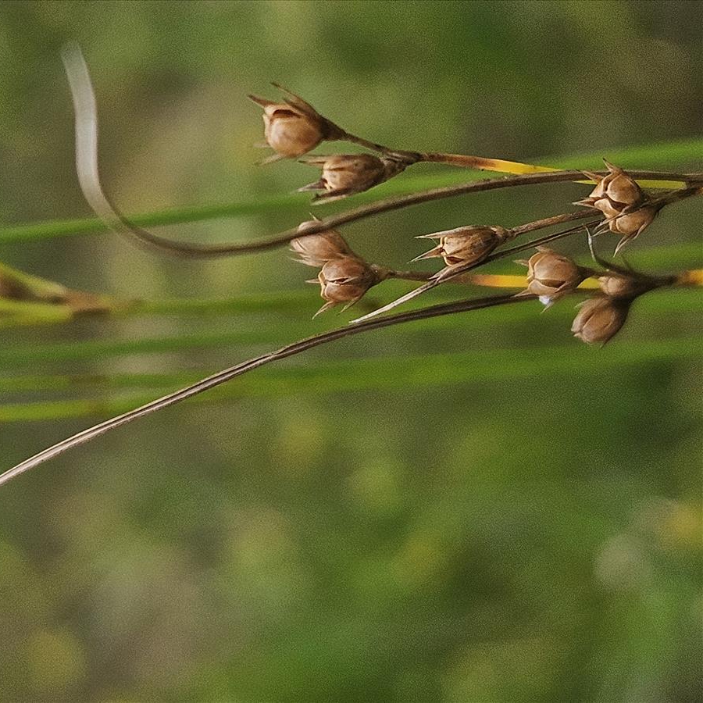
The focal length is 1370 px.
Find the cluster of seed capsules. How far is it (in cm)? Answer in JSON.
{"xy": [455, 243], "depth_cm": 9.3}
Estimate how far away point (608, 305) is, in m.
0.098
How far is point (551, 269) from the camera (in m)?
0.094
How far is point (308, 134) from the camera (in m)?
0.094
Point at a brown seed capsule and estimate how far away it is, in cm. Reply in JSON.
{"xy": [351, 174], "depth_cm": 9.3}
